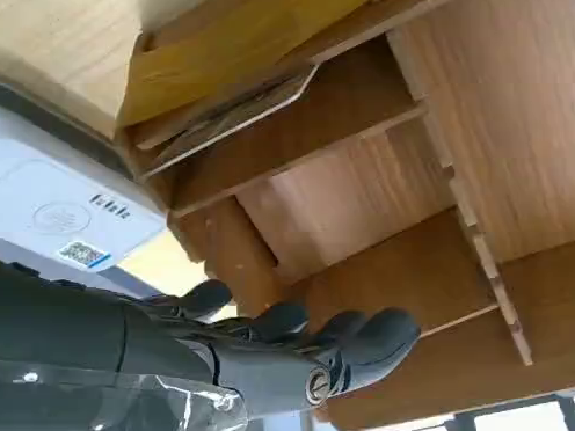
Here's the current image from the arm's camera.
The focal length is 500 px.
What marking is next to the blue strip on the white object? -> A square QR code.
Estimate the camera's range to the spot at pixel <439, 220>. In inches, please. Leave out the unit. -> 9.0
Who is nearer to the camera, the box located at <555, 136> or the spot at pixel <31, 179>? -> box located at <555, 136>
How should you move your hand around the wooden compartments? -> Move slowly and keep your fingers clear of the wooden edges and dividers.
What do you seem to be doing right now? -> You seem to be holding your open hand near a wooden unit with compartments, perhaps about to reach for something.
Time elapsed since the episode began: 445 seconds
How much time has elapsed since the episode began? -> 445 seconds.
